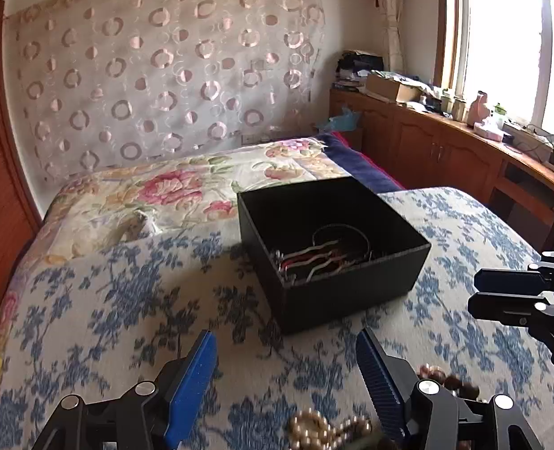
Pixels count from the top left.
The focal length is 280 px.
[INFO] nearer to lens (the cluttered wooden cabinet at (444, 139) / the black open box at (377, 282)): the black open box
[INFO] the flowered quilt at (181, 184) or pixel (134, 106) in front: the flowered quilt at (181, 184)
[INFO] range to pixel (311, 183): 27 cm
